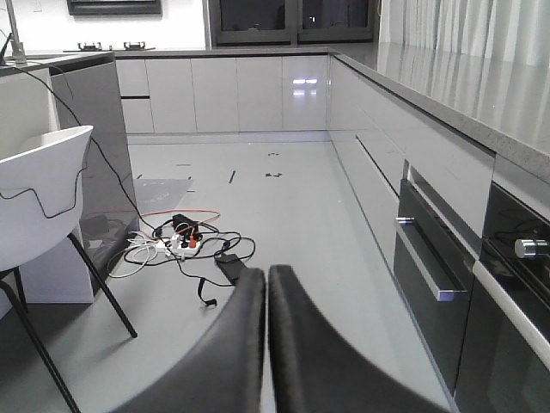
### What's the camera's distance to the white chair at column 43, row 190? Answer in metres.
1.079 m

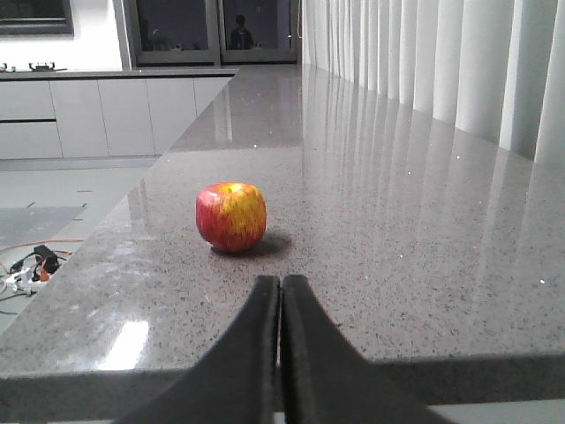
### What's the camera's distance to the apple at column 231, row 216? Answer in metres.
0.418 m

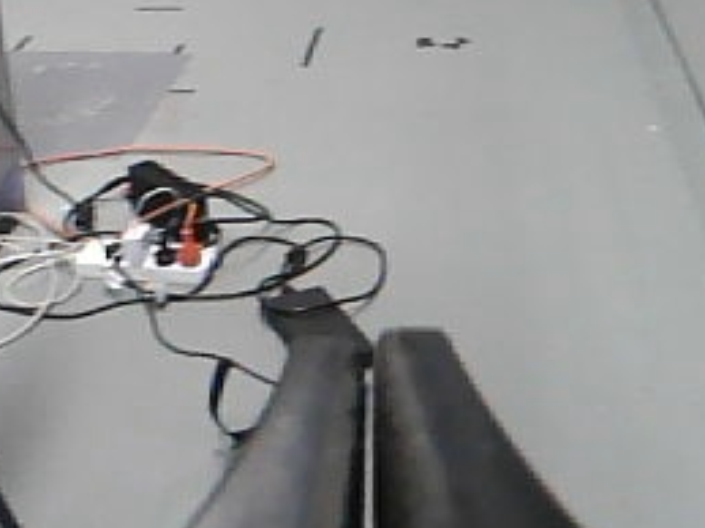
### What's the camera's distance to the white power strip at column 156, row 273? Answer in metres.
2.080 m

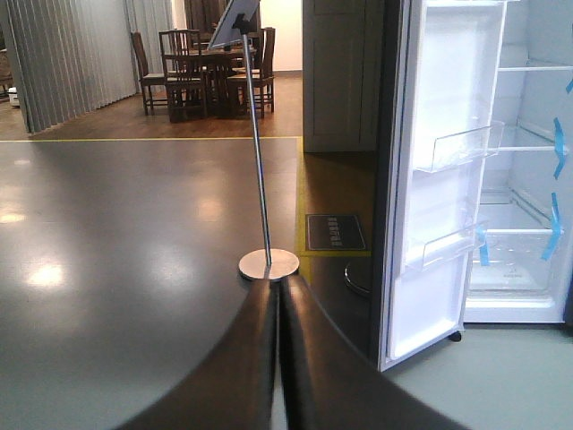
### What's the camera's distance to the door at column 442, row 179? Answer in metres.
1.162 m

